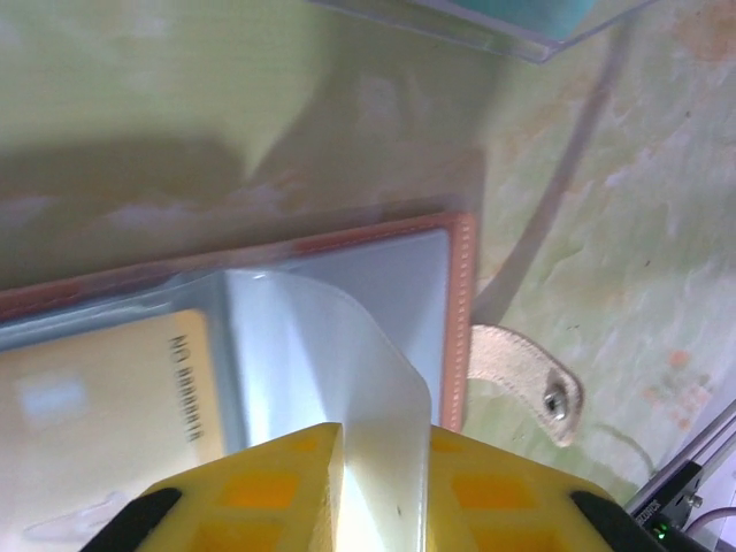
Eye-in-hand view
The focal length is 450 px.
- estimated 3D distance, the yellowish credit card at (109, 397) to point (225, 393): 0.9 inches.
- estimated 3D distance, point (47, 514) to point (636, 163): 8.9 inches.
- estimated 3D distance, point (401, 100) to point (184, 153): 2.2 inches.
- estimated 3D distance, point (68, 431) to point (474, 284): 4.6 inches.
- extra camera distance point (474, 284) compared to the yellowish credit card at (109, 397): 2.8 inches.
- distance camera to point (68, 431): 3.2 inches.
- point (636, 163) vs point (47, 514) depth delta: 4.4 inches.
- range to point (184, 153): 3.5 inches.
